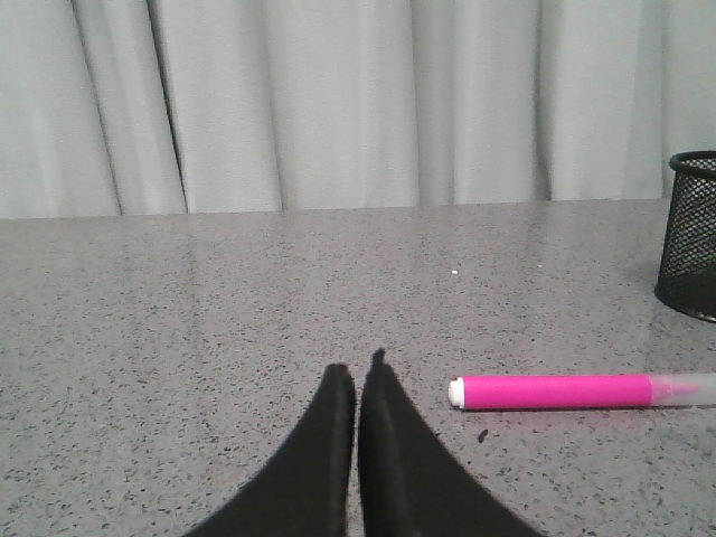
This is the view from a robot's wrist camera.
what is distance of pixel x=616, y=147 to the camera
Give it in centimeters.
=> approximately 62.4 cm
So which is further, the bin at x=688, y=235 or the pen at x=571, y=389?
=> the bin
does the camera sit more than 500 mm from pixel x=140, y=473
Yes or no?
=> no
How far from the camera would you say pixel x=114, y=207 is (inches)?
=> approximately 24.4 in
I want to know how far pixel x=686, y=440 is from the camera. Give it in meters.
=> approximately 0.253 m
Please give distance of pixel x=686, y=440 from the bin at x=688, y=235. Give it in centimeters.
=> approximately 16.0 cm
